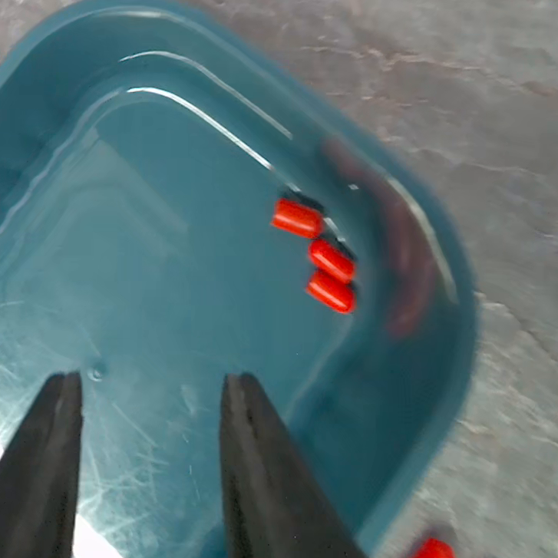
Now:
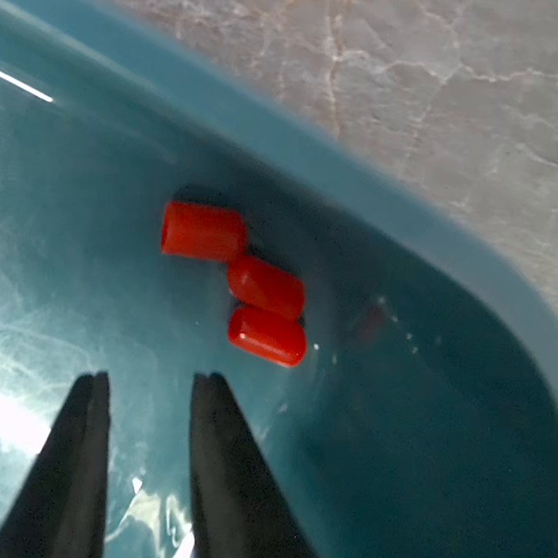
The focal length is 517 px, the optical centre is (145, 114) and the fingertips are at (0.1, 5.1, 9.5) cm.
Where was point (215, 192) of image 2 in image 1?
[309, 198]
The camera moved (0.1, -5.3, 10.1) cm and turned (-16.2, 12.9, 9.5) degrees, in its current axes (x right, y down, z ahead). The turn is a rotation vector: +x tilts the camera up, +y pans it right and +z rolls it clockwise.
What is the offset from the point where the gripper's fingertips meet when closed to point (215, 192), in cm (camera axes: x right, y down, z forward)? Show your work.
In image 1: (309, 198)
Lens distortion: small
With the camera's turn undone = (309, 198) rotated by (16.2, -12.9, -9.5) degrees = (186, 33)
Parallax in y = 33 − 192 = -159 px
Pixels from centre = 33 − 114 = -81 px
Depth = (focal length × move down − pixels from centre × move ahead) / parallax = (517 × (-5.3) − (-81) × 10.1) / (-159) = (-2740.1 − (-818.1)) / (-159) = -1922 / (-159) = 12.1 cm
Right of the camera = (x − centre x) × depth / focal length = (215 − 145) × 12.1 / 517 = 1.6 cm
Down from the camera = (y − centre y) × depth / focal length = (192 − 114) × 12.1 / 517 = 1.8 cm
From the fingertips = (right, down, depth) − fingertips = (1.6, 1.8, 12.1) − (0.1, 5.1, 9.5) = (1.5, -3.3, 2.6) cm
Is that point where the fingertips would close? no
